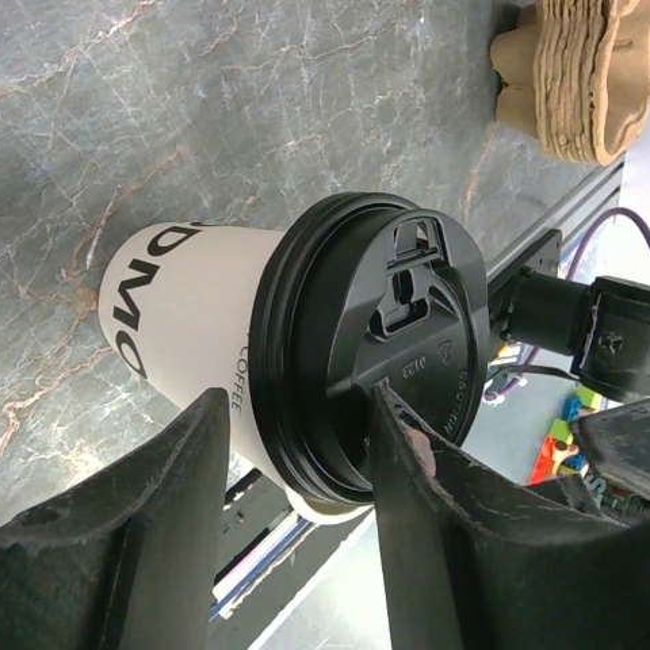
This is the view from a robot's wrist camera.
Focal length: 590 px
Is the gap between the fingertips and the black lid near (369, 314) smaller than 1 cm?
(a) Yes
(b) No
(b)
